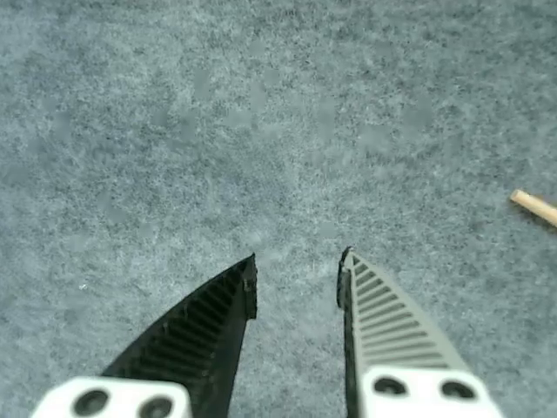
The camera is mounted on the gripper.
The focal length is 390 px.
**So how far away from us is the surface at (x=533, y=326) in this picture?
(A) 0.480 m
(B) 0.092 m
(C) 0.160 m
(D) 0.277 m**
(C) 0.160 m

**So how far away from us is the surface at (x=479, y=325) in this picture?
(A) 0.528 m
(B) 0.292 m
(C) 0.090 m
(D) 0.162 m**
(D) 0.162 m

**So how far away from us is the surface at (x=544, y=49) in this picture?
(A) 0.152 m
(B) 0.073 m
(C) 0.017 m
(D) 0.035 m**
(A) 0.152 m

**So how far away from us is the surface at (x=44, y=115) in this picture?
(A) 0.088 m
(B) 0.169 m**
(B) 0.169 m

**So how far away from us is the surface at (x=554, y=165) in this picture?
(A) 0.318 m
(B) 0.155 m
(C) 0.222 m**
(B) 0.155 m

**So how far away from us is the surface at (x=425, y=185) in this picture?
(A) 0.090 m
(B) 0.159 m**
(B) 0.159 m

